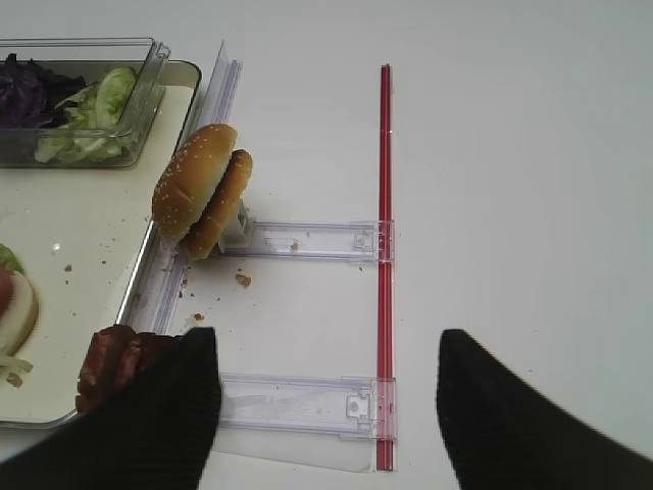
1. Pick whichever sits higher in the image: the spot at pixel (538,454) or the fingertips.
The fingertips
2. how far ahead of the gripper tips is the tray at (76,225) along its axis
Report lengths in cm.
Roughly 28.8 cm
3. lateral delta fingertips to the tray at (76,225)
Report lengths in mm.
Left by 207 mm
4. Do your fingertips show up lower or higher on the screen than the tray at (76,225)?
Lower
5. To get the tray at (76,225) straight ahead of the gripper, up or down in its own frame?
Down
